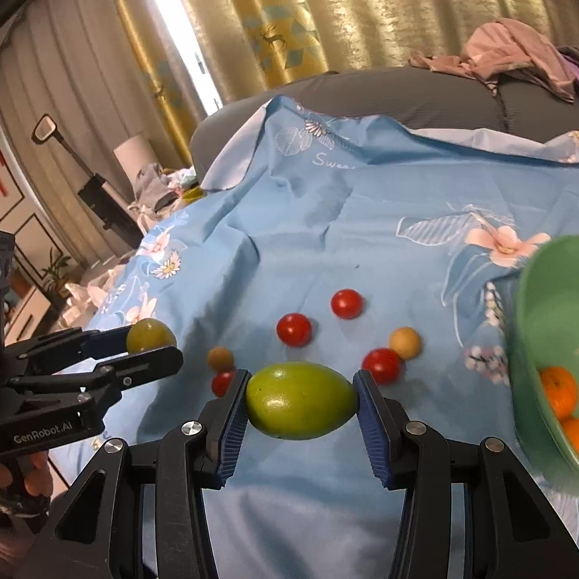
From the image, the width of the red tomato at pixel (294, 328) is estimated at 3 centimeters.
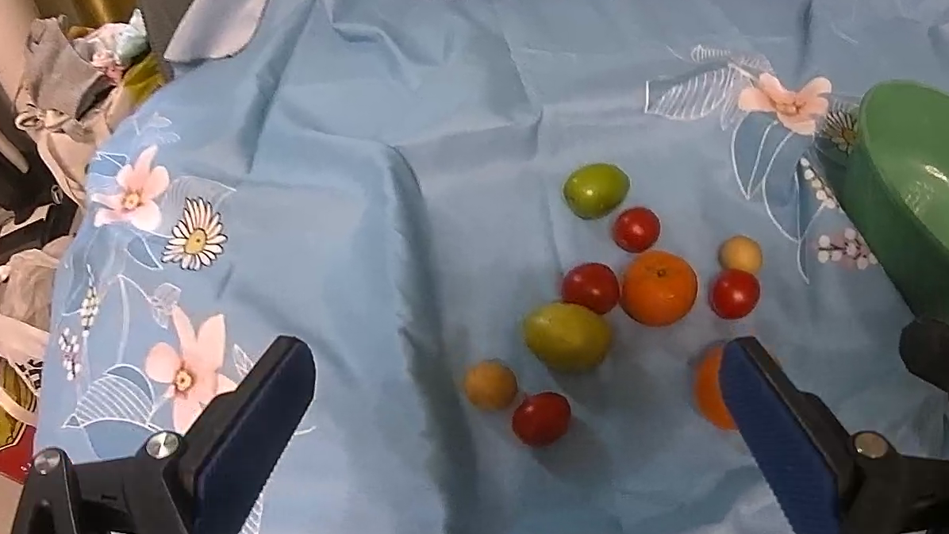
From the image, the width of the green fruit at pixel (567, 337) is estimated at 4 centimeters.
